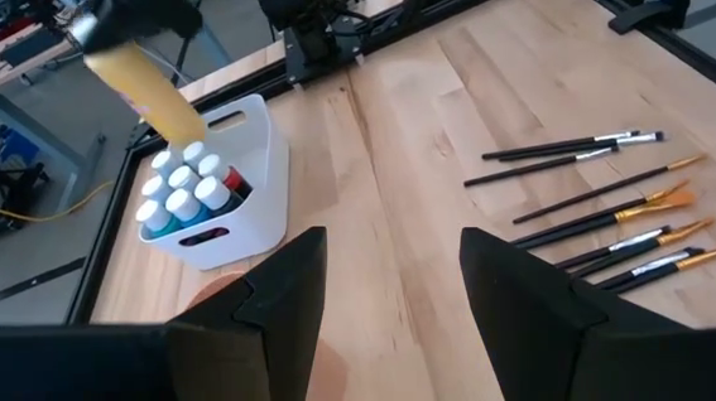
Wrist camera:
(1) Scanning this image right to left, as in Arabic, would you reach the thin paintbrush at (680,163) before or after the centre?
Solution: before
(2) With only rightward moves allowed in the camera's view, which of the thin paintbrush or the white cap at (211,192) should be moved to close the gap between them?
Solution: the white cap
(3) Reading the camera's view from left to right, is the gripper reached after the white cap at (211,192)?
Solution: yes
